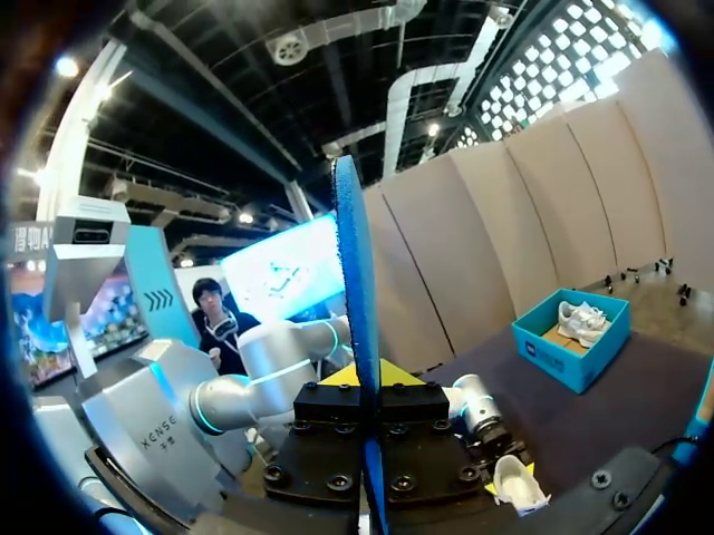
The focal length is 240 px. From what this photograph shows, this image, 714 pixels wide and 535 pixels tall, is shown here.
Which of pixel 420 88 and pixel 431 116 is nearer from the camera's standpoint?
pixel 420 88

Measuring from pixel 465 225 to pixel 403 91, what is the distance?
360.1 centimetres

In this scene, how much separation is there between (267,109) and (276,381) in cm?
442.5

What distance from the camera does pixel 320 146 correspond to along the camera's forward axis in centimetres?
467.1

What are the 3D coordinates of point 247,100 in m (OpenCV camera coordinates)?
(-2.043, -2.826, 2.625)

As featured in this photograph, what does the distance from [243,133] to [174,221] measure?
2.472 m

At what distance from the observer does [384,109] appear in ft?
13.562

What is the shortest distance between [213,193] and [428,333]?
5.067m

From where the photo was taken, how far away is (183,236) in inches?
171.06

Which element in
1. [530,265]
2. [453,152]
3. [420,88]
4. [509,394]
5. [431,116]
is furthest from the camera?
[431,116]

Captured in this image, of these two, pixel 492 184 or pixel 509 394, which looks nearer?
pixel 509 394

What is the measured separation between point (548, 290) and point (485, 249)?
3.061 ft

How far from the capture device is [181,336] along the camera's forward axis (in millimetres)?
1719

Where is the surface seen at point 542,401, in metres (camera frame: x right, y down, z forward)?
(0.498, 0.373, 0.477)

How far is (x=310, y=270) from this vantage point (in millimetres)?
1852

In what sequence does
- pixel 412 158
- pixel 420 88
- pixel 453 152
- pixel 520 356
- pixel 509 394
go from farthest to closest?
pixel 412 158 > pixel 420 88 > pixel 453 152 > pixel 520 356 > pixel 509 394

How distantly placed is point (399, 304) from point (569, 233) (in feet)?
6.305

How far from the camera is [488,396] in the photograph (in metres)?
0.520

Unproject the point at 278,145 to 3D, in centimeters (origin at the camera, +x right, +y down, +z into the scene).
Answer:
(-199.0, -272.3, 413.0)

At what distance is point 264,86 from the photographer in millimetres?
2540

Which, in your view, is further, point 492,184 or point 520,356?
point 492,184

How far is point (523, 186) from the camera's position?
1875 millimetres

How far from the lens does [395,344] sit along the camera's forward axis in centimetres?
218.2
